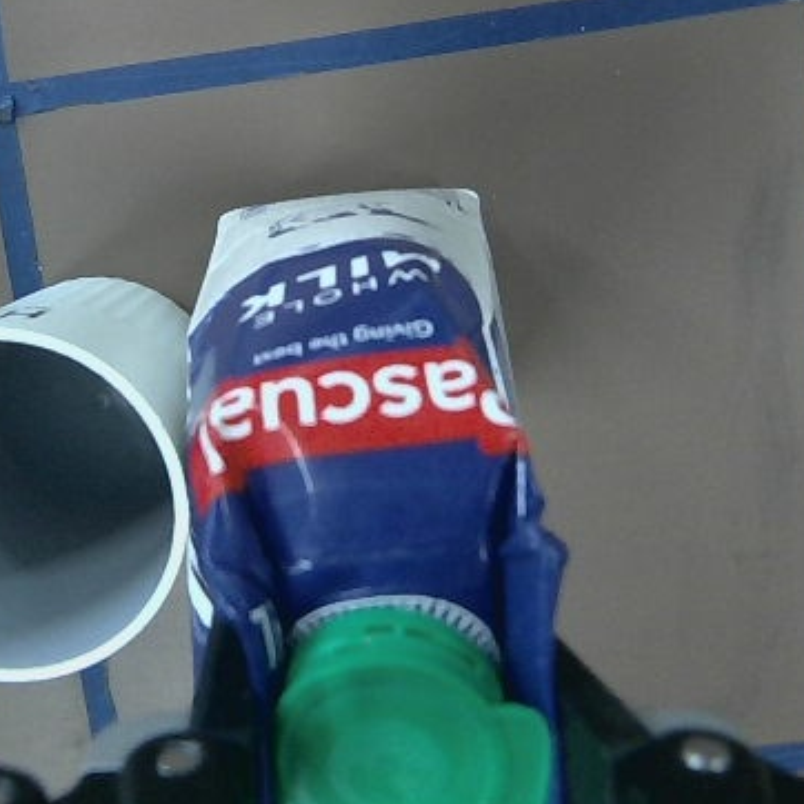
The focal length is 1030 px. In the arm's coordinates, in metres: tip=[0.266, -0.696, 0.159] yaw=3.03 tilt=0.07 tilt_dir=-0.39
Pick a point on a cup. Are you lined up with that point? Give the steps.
Cup: pixel (1, 485)
Going straight down, the gripper lands at: (380, 662)
Gap right in the image: about -0.112 m
Gap up in the image: about -0.012 m, after correcting for the viewing angle (in raw pixels, the point is above the landing spot)
Image right, in the arm's axes = (cos(yaw), sin(yaw)) = (cos(3.03), sin(3.03)) = (-0.994, 0.111)
Image up, in the arm's axes = (-sin(yaw), cos(yaw)) = (-0.111, -0.994)
Move = gap right * image right + gap up * image up = -0.112 * (-0.994, 0.111) + (-0.012) * (-0.111, -0.994) = (0.113, -0.001) m
New position = tip + move = (0.266, -0.696) + (0.113, -0.001) = (0.379, -0.697) m
Distance to move = sqrt(0.113^2 + (-0.001)^2) = 0.113 m
Lined up (within 0.02 m)? 0.113 >= 0.02, so no
